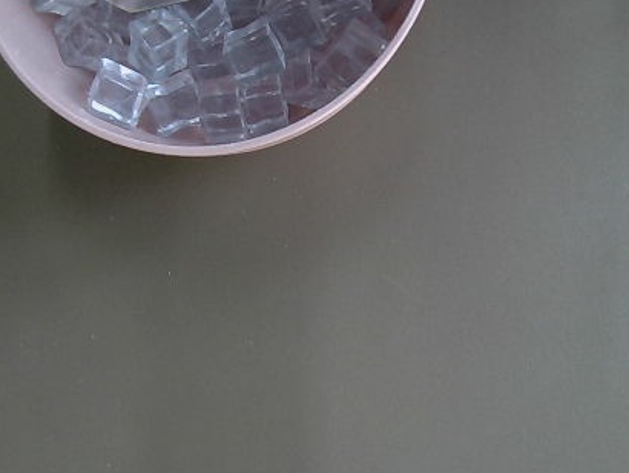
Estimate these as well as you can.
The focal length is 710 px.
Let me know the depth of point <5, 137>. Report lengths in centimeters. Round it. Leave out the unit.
40
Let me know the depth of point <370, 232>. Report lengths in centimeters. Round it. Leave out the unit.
38
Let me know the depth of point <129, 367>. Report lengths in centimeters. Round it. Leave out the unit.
39
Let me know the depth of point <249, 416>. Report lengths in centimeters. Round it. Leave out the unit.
38
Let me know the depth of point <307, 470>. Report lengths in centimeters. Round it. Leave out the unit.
38
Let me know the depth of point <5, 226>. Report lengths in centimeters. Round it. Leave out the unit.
40
